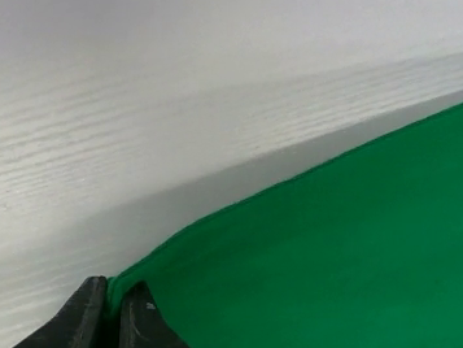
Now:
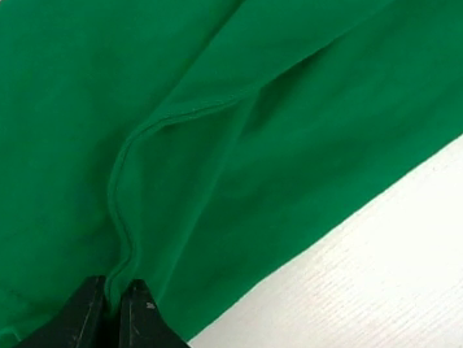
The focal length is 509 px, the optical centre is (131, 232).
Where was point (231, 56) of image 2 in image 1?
out of view
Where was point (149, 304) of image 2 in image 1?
on the gripper
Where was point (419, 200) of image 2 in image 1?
out of view
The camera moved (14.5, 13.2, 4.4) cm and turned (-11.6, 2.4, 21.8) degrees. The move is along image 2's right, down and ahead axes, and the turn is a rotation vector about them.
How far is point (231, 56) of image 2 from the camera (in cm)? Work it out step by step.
Match in image 1: out of view, so can't triangulate
Estimated depth ≈ 18.7 cm
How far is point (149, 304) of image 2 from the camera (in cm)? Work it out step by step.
Match in image 1: it moves with the camera, so can't triangulate
Estimated depth ≈ 12.1 cm
